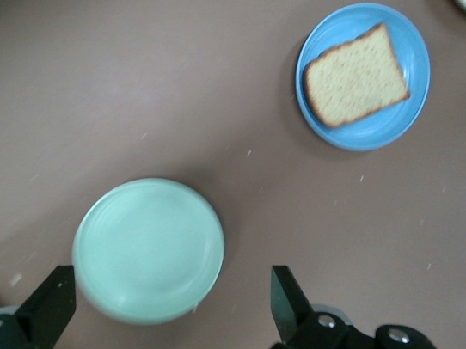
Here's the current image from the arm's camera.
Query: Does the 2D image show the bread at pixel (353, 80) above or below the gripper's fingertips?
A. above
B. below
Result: A.
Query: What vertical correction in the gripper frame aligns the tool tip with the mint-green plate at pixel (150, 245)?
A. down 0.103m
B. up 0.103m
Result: A.
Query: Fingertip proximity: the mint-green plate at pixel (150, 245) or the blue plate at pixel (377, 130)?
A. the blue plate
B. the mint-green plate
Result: B.
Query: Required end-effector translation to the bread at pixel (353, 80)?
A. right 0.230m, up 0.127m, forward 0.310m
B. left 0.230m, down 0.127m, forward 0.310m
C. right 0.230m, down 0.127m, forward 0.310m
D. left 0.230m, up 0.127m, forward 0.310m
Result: A.
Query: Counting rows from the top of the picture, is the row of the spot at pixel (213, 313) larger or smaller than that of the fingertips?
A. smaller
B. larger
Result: B.
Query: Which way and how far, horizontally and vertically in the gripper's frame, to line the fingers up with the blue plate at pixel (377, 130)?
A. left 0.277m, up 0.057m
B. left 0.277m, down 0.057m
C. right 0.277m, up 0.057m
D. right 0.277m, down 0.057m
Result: C.
